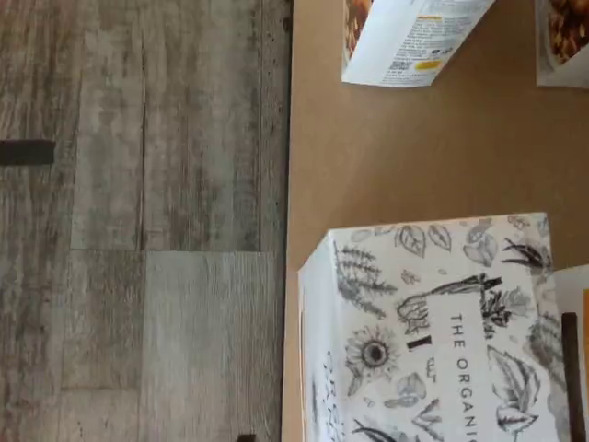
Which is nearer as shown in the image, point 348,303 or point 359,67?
point 348,303

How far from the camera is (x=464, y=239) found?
15.7 centimetres

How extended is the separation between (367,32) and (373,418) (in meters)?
0.21

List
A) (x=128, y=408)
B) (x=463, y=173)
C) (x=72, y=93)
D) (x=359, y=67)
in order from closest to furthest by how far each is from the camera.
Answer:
(x=359, y=67) < (x=463, y=173) < (x=128, y=408) < (x=72, y=93)

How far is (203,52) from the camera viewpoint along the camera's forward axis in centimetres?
42.9

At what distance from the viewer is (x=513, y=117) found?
358 millimetres

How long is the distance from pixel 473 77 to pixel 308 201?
0.441 ft

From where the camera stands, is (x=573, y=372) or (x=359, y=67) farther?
(x=359, y=67)

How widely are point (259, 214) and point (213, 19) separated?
15.7 centimetres

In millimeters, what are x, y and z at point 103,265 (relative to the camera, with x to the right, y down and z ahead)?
(-142, 25, 399)

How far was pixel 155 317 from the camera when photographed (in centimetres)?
39.7

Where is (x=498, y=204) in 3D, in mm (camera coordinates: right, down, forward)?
(123, -16, 349)

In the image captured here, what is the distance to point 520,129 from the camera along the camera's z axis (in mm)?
357

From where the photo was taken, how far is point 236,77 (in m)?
0.43

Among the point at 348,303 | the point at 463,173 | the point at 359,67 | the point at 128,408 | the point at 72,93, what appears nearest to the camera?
the point at 348,303

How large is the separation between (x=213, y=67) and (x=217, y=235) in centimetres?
13.0

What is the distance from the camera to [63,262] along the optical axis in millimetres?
397

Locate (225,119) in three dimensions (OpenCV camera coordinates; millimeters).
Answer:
(-58, -85, 422)

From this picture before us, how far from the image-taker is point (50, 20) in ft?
1.39

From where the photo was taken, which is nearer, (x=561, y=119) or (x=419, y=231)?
(x=419, y=231)

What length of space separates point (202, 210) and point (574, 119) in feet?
0.86

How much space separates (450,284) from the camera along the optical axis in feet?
0.51
